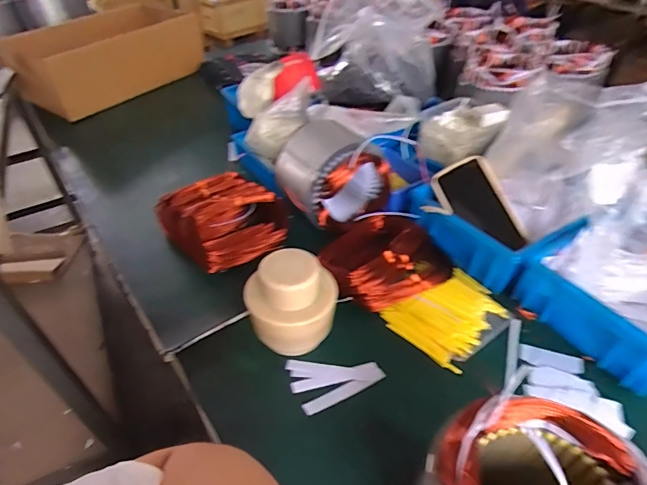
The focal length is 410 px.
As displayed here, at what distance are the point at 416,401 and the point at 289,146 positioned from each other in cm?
43.8

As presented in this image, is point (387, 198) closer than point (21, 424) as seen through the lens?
Yes

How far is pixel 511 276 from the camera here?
623 mm

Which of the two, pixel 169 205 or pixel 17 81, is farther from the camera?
pixel 17 81

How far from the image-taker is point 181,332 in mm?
557

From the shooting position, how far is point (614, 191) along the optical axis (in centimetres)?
64.5

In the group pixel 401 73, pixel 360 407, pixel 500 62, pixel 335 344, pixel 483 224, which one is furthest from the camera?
pixel 500 62

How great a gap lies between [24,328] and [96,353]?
216 millimetres

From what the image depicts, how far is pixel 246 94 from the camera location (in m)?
0.941

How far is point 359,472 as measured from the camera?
1.421 feet

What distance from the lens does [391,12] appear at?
0.808 m

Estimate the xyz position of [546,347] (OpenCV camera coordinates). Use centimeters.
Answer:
(29.3, 14.1, 56.2)

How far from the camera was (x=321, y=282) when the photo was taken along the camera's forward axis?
498 millimetres

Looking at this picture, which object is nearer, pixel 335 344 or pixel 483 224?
pixel 335 344

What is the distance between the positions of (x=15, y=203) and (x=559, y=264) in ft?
7.688

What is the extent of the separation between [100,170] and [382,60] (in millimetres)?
941

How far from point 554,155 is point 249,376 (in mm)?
524

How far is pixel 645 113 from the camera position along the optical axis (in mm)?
551

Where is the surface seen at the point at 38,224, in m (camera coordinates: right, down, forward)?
(-1.322, -0.082, 1.823)

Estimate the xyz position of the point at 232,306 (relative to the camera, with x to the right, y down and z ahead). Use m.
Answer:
(-0.134, 0.094, 0.584)

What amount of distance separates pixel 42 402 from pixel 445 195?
134.1 cm

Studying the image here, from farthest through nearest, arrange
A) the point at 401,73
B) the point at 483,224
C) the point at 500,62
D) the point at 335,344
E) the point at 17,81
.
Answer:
the point at 17,81
the point at 500,62
the point at 401,73
the point at 483,224
the point at 335,344

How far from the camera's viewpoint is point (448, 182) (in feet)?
2.293
